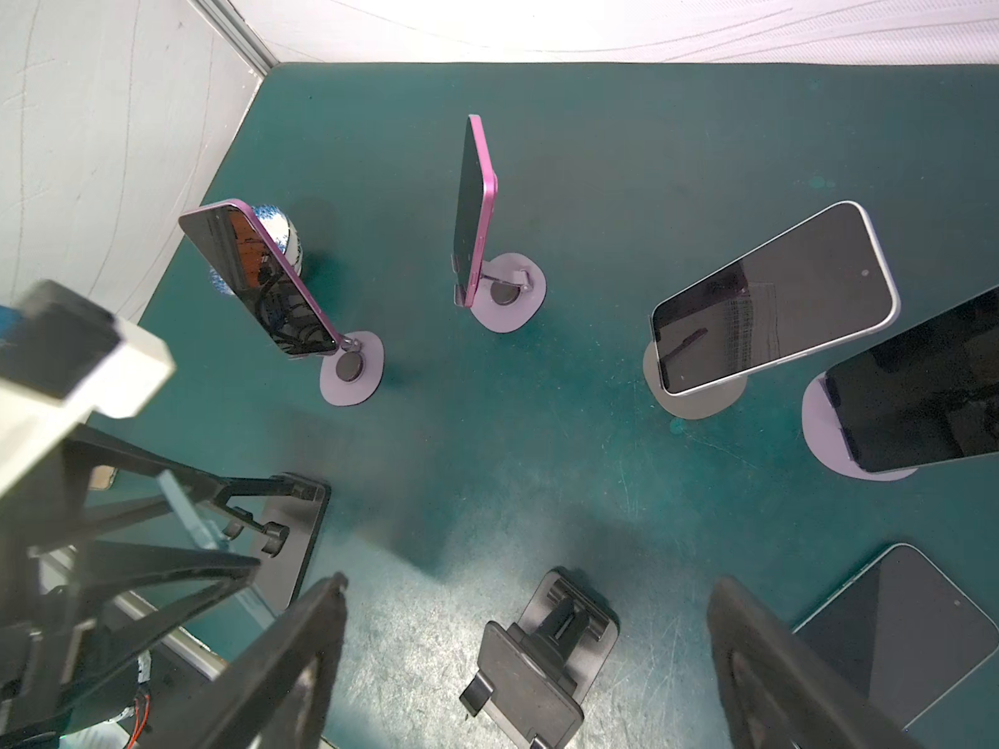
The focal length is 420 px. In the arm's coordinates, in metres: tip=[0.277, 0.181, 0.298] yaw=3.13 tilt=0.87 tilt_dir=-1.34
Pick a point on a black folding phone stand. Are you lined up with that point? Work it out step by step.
Black folding phone stand: at (539, 661)
Going straight down, the gripper lands at: (616, 559)
Gap right in the image ~ -0.038 m
Gap up in the image ~ -0.047 m
Image right, in the arm's axes = (cos(yaw), sin(yaw)) = (cos(3.13), sin(3.13)) = (-1.000, 0.012)
Image up, in the arm's axes = (-sin(yaw), cos(yaw)) = (-0.012, -1.000)
Move = gap right * image right + gap up * image up = -0.038 * (-1.000, 0.012) + (-0.047) * (-0.012, -1.000) = (0.039, 0.047) m
Goal = tip + move = (0.277, 0.181) + (0.039, 0.047) = (0.316, 0.228) m
Distance to move = sqrt(0.039**2 + 0.047**2) = 0.061 m
Lined up (within 0.02 m)? 0.061 >= 0.02, so no
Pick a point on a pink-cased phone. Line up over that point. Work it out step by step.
Pink-cased phone: at (223, 204)
Going straight down, the gripper lands at: (616, 559)
Gap right in the image ~ -0.267 m
Gap up in the image ~ 0.240 m
Image right, in the arm's axes = (cos(yaw), sin(yaw)) = (cos(3.13), sin(3.13)) = (-1.000, 0.012)
Image up, in the arm's axes = (-sin(yaw), cos(yaw)) = (-0.012, -1.000)
Move = gap right * image right + gap up * image up = -0.267 * (-1.000, 0.012) + 0.240 * (-0.012, -1.000) = (0.264, -0.243) m
Goal = tip + move = (0.277, 0.181) + (0.264, -0.243) = (0.541, -0.062) m
Distance to move = sqrt(0.264**2 + (-0.243)**2) = 0.359 m
Lined up before moving (within 0.02 m)? 0.359 >= 0.02, so no
